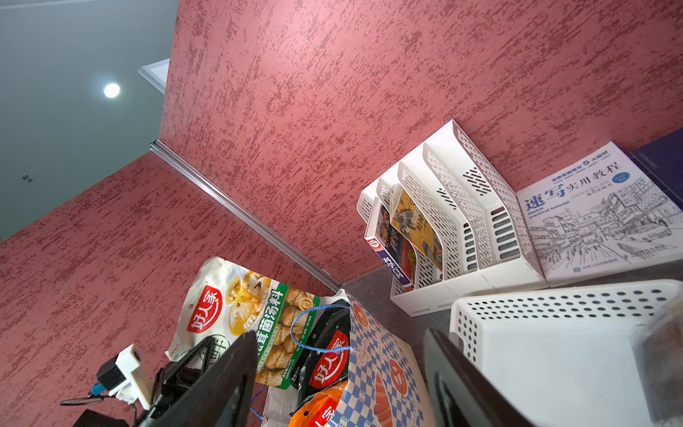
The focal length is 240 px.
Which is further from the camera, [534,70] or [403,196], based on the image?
[403,196]

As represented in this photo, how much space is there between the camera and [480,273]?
482 mm

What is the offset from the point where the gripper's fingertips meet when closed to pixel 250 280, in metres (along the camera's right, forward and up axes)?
(-0.163, 0.355, -0.075)

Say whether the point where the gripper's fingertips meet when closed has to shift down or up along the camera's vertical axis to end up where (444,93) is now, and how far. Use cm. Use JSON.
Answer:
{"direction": "up", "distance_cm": 28.9}

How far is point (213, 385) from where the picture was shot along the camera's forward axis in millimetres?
67

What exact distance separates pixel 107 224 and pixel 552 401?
1121mm

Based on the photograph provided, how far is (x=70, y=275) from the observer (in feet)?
2.125

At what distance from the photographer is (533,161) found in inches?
22.21

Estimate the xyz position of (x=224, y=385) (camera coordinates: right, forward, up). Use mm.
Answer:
(-33, 70, -48)

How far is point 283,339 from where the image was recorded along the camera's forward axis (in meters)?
0.457

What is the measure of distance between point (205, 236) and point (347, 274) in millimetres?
602

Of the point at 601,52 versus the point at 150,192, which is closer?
the point at 601,52

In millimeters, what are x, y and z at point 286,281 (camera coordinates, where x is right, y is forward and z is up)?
(-217, 1019, -289)

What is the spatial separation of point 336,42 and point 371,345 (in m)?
0.573

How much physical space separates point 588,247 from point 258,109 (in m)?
0.798

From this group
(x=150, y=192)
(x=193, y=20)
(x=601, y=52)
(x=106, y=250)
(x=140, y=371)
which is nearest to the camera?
(x=140, y=371)

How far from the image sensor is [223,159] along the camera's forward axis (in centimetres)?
86.3

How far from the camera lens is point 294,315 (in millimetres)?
468

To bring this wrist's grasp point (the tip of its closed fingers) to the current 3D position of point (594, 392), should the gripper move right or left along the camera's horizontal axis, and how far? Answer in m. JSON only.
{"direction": "right", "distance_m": 0.353}

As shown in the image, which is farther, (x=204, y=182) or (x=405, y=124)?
(x=204, y=182)

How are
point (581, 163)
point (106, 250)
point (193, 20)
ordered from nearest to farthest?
point (581, 163) → point (193, 20) → point (106, 250)

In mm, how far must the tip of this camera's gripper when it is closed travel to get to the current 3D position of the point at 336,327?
418

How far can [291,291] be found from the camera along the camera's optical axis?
47.4 centimetres

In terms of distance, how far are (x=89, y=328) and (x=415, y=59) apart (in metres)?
1.018

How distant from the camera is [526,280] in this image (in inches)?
17.93

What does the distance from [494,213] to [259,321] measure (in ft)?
2.069

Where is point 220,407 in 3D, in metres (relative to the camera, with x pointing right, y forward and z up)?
(-0.034, 0.068, -0.053)
